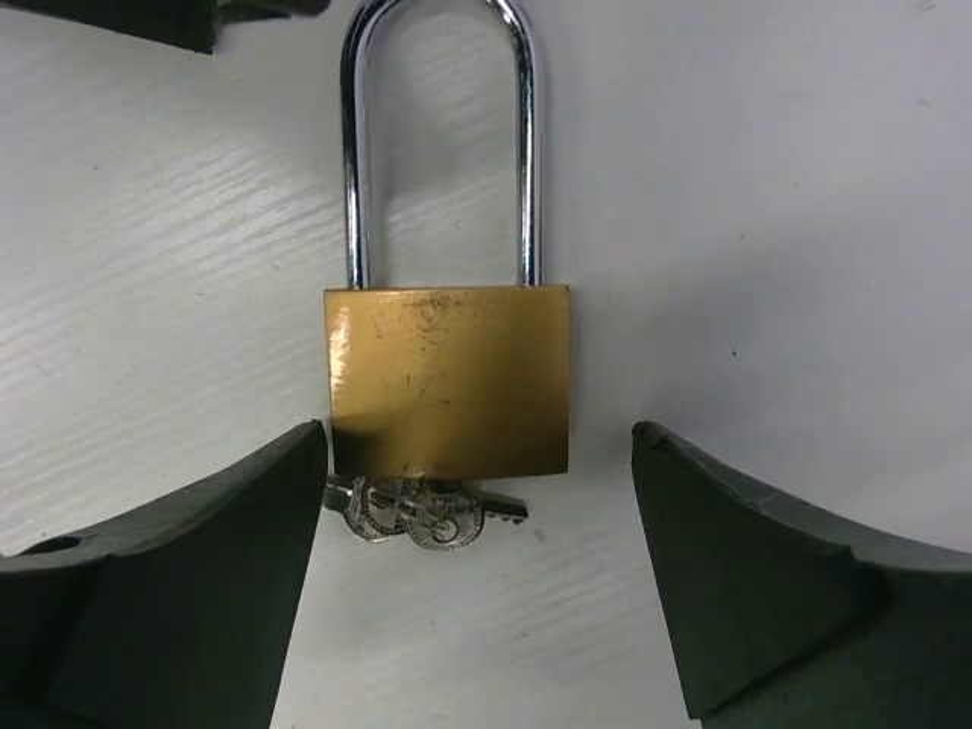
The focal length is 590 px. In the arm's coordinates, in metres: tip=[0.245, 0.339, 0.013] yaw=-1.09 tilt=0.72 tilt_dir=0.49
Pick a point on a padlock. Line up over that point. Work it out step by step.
Padlock: pixel (450, 378)
Spot straight below the gripper: (478, 433)
Error right in the image: about -0.006 m
Error up in the image: about 0.016 m
Image right, in the arm's axes = (cos(yaw), sin(yaw)) = (cos(-1.09), sin(-1.09)) = (0.462, -0.887)
Image up, in the arm's axes = (-sin(yaw), cos(yaw)) = (0.887, 0.462)
Move = error right * image right + error up * image up = -0.006 * (0.462, -0.887) + 0.016 * (0.887, 0.462) = (0.011, 0.013) m
Target = tip + move = (0.245, 0.339) + (0.011, 0.013) = (0.256, 0.352) m
Length of the move = sqrt(0.011^2 + 0.013^2) = 0.017 m
Already lined up (within 0.02 m)? 0.017 < 0.02, so yes
